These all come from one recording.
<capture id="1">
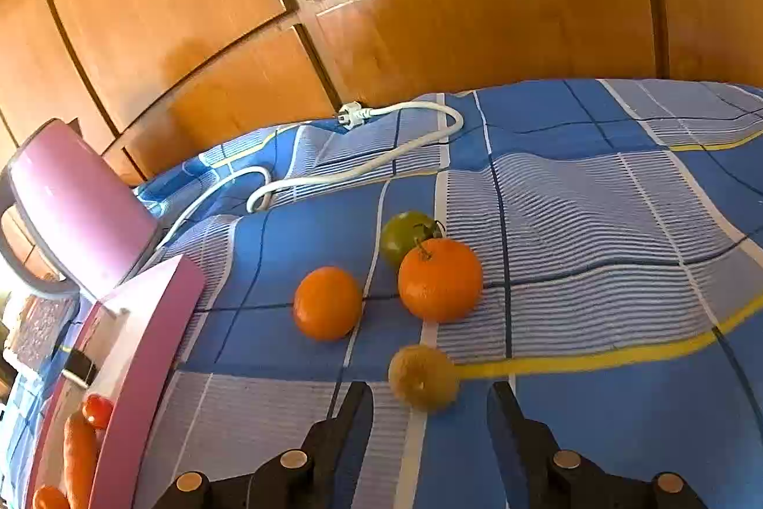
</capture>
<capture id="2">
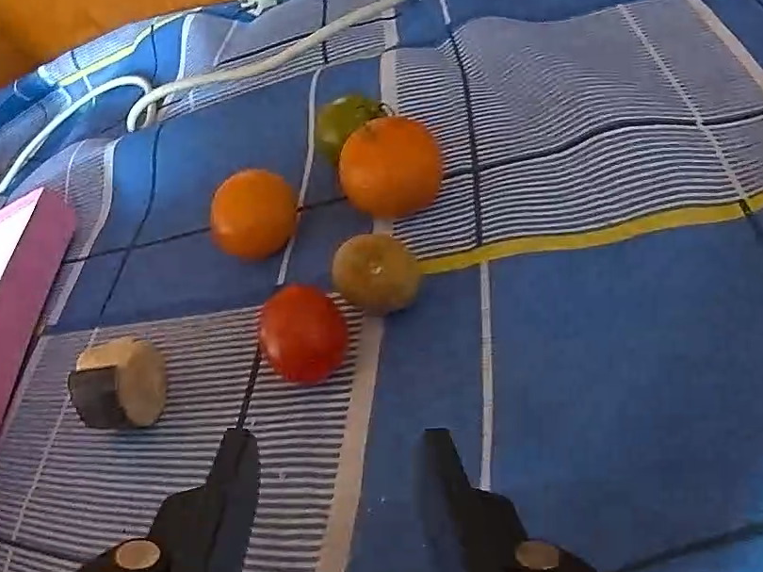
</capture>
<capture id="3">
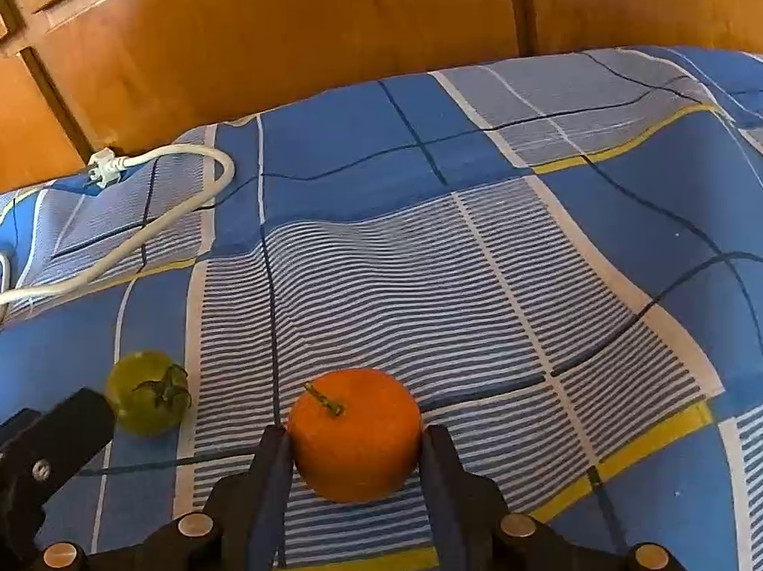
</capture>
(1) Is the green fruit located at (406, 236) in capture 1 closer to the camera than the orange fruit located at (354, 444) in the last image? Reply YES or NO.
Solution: NO
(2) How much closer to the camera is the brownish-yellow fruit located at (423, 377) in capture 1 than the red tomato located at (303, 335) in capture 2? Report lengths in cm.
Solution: 4.2 centimetres
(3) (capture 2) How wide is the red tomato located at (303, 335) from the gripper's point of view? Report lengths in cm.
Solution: 2.7 centimetres
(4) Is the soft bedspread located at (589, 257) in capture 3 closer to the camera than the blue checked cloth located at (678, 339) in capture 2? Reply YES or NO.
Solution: NO
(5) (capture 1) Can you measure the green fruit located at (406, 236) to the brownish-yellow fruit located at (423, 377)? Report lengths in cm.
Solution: 7.9 centimetres
